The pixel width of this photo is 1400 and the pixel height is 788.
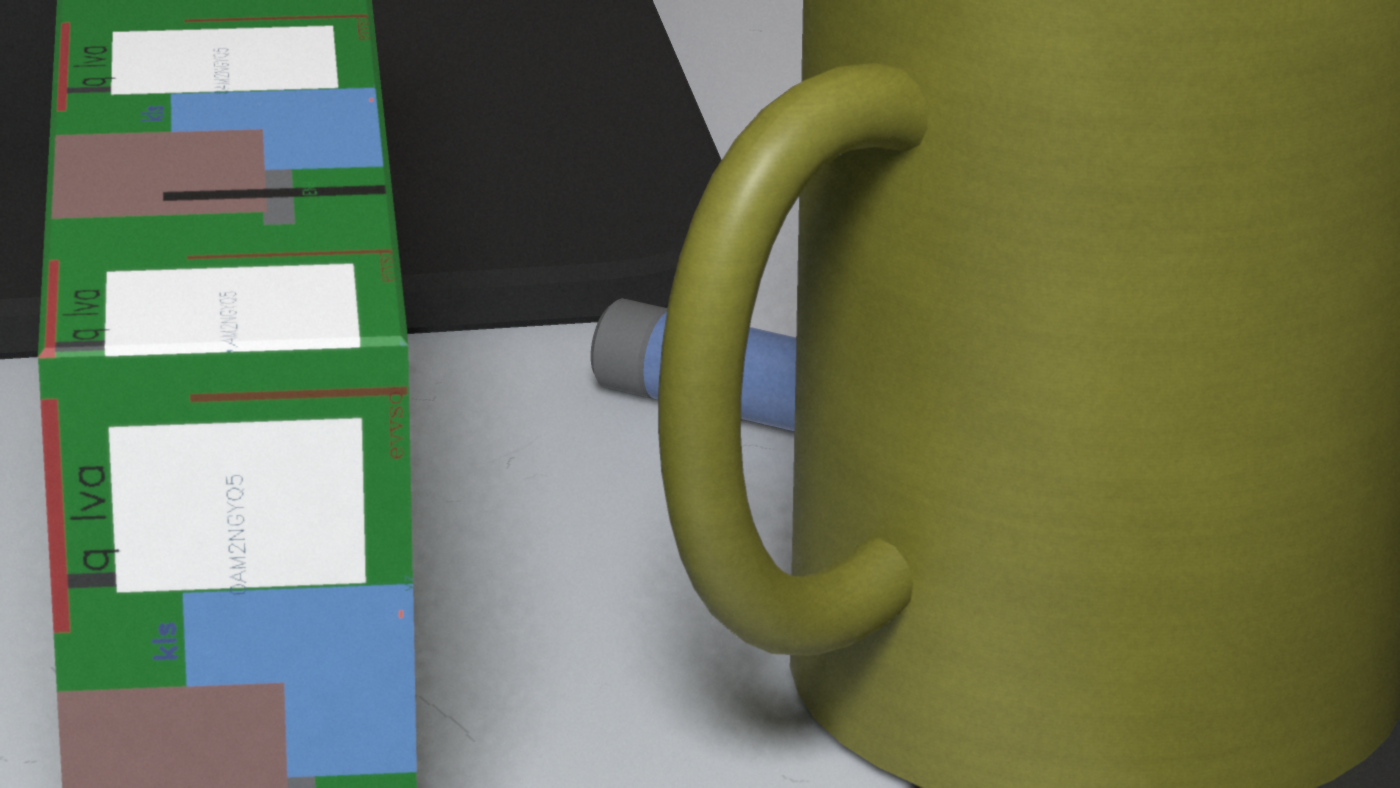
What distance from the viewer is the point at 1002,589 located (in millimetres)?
597

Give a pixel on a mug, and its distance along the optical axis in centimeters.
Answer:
(1066,388), 58.3 centimeters

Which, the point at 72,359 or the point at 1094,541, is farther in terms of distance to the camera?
the point at 1094,541

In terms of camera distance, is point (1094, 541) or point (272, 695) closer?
point (272, 695)

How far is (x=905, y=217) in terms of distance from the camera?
58.5cm

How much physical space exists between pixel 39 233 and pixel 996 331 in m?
0.215

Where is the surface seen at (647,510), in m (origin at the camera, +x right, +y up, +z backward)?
(-0.007, -0.017, -0.687)

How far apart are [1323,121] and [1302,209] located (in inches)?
0.44

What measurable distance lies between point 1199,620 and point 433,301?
0.178m

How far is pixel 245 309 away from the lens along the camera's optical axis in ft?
1.771

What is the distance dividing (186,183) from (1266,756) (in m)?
0.154

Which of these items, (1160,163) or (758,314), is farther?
(758,314)

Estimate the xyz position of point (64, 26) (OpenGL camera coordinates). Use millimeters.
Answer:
(-81, 47, -616)

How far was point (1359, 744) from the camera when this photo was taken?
2.036 feet

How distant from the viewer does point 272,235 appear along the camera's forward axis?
1.831 feet

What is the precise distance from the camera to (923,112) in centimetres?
57.6

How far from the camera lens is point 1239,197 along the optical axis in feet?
1.877

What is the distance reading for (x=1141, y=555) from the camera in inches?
23.29
